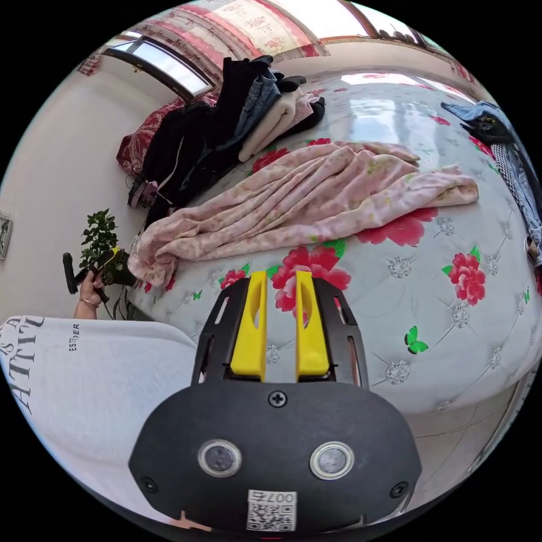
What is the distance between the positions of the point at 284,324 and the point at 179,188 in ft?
2.967

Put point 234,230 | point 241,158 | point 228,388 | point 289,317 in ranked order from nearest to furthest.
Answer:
point 228,388
point 289,317
point 234,230
point 241,158

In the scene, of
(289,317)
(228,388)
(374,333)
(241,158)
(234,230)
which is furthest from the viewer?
(241,158)

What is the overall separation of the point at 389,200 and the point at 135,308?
64.67 inches

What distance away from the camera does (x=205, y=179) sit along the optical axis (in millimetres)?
712

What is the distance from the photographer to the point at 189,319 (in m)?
0.500

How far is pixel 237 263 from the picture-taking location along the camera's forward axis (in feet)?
1.489

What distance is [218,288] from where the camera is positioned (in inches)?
18.32

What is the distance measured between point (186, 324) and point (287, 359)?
1.265ft

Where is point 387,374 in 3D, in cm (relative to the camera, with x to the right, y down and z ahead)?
(19.4, 16.0, 19.0)

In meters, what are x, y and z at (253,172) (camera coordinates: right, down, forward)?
(-0.066, -0.433, 0.582)

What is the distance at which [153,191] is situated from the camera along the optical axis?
3.674 feet

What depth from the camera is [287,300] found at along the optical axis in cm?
34.0

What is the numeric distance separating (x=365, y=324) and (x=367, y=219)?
210 mm

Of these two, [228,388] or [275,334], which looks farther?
[275,334]

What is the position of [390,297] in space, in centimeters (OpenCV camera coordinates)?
(21.3, 3.7, 23.2)

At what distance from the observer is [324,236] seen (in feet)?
1.095

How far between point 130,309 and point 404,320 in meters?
1.761

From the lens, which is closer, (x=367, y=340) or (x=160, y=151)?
(x=367, y=340)

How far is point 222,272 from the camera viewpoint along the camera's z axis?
477 millimetres

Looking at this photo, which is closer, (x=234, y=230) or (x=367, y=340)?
(x=367, y=340)

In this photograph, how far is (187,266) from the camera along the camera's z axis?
613 millimetres

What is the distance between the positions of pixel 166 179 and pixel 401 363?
3.570 feet
